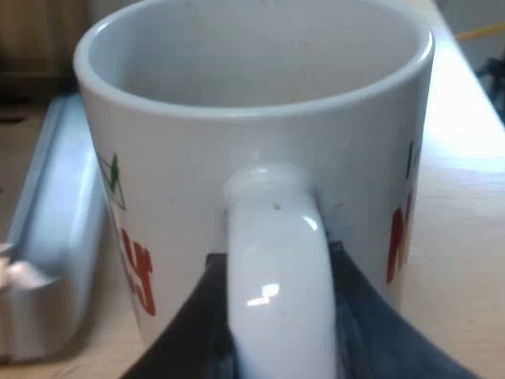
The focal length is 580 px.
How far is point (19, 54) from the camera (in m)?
0.30
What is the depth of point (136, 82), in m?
0.17
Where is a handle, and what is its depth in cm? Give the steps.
Location: (280, 278)
Edge pixels: (227, 273), (329, 270)
Span in pixels = √((329 - 227)² + (273 - 270)²) = 102 px
Physical span ≈ 1.6 cm
Distance from the camera = focal length × physical span / span in pixels = 580 × 1.6 / 102 = 9.1 cm
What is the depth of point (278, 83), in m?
0.19
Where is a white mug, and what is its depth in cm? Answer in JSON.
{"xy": [254, 163], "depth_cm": 12.0}
